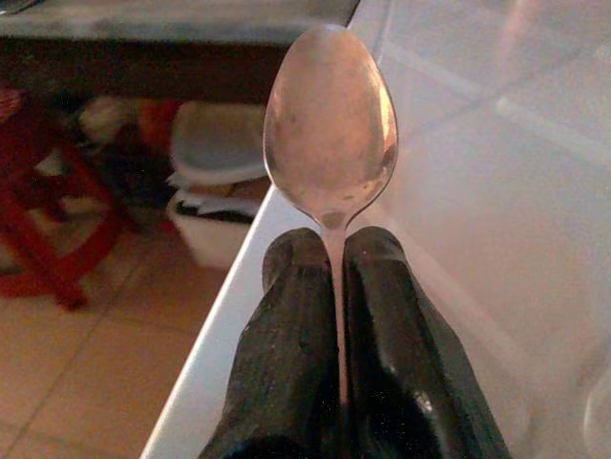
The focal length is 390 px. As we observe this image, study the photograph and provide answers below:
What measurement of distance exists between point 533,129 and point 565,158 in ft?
0.08

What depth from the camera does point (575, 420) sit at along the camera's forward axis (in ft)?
0.32

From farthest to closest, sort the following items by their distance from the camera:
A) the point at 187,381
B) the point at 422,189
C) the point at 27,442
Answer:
1. the point at 27,442
2. the point at 422,189
3. the point at 187,381

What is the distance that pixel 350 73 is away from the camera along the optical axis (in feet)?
0.42

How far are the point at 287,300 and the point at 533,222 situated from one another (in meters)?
0.12

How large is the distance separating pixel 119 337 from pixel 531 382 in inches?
36.78

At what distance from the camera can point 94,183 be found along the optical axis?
36.90 inches

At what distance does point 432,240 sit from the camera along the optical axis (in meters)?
0.14

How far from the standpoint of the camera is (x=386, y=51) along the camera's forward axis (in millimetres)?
274

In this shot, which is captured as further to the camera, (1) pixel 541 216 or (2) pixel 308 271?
(1) pixel 541 216

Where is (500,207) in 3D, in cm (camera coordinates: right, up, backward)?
(7.7, 0.7, -15.2)

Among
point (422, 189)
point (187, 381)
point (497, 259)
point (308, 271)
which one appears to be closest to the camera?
point (308, 271)

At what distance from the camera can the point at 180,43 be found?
37.1 cm

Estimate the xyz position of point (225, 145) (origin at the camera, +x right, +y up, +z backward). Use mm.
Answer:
(-185, 182, -902)

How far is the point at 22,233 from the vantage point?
0.80 metres

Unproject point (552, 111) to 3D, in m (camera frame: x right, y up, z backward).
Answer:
(0.129, 0.059, -0.202)

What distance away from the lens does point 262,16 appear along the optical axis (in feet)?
1.17

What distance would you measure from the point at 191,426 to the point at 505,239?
11.9 cm

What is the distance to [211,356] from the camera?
0.12 m

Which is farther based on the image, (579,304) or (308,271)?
(579,304)

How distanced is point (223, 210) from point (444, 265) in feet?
2.44

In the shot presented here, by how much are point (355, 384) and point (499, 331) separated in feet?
0.22

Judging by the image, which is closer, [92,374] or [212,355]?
[212,355]
